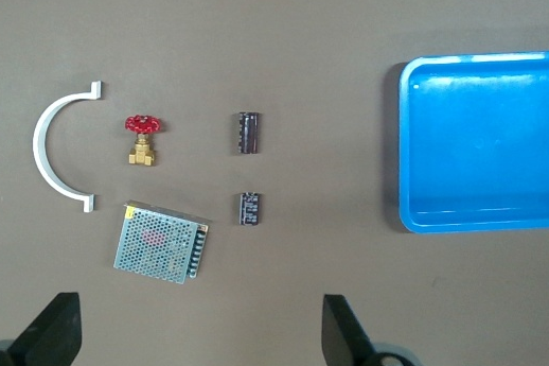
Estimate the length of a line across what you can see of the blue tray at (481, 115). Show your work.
Real size ≈ 26.0 cm
Opposite edges: (481, 55), (481, 229)
Size in pixels = 229 - 55 = 174 px
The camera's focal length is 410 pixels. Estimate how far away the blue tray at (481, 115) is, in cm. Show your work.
Depth = focal length × real size / size in pixels = 410 × 26.0 / 174 = 61.3 cm
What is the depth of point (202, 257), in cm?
65.8
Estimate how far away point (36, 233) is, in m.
0.654
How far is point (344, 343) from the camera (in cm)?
11.9
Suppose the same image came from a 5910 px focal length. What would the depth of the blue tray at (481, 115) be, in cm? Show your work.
Depth = focal length × real size / size in pixels = 5910 × 26.0 / 174 = 883.1 cm
